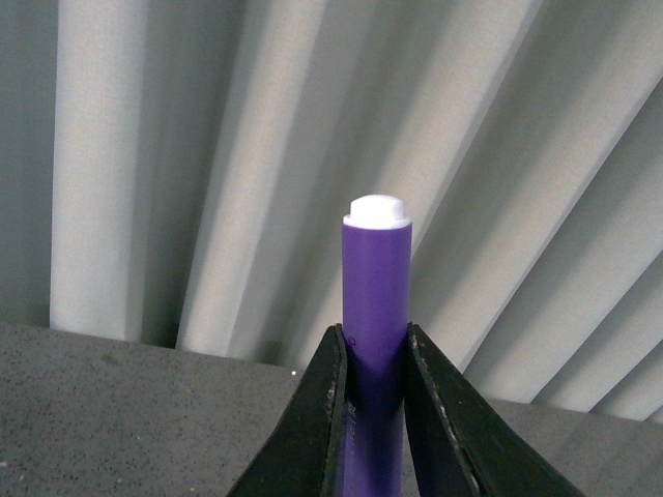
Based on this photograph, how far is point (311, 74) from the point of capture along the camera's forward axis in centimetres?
30.0

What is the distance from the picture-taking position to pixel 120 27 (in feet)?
0.85

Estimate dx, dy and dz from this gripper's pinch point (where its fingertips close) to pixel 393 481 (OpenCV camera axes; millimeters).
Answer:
(6, 33, -3)

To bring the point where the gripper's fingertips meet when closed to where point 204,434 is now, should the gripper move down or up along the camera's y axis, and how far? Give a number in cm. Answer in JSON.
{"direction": "down", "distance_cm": 12.6}

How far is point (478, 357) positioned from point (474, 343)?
78mm

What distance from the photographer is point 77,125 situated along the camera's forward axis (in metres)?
0.29

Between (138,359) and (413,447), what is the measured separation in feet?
1.19

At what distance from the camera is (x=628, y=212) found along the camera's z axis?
415 millimetres

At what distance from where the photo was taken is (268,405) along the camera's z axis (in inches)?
15.31

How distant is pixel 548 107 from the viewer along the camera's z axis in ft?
1.20

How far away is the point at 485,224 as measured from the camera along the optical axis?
415 mm

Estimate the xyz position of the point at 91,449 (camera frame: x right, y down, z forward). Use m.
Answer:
(-0.173, 0.141, 0.296)

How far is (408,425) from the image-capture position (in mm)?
85

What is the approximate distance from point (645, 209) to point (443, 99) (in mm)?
256

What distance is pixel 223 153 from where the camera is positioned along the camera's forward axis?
0.35 metres

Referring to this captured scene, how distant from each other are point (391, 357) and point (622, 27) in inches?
15.05

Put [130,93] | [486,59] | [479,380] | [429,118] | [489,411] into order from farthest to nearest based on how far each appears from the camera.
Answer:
[479,380] > [429,118] > [486,59] > [130,93] > [489,411]

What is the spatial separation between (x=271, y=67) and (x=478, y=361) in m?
0.41

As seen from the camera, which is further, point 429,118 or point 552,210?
point 552,210

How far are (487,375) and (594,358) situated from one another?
0.14 metres

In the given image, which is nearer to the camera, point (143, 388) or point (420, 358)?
point (420, 358)

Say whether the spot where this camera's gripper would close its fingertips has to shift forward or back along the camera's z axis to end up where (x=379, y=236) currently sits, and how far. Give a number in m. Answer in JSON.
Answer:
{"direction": "back", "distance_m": 0.018}

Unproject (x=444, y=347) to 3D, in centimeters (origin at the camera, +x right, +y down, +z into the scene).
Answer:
(12.7, 10.3, 46.1)

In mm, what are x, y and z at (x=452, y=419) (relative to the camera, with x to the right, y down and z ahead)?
(20, 27, 68)

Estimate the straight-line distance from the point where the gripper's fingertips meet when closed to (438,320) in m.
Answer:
0.38

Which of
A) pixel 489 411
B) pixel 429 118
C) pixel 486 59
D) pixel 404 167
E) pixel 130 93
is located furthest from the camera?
pixel 404 167
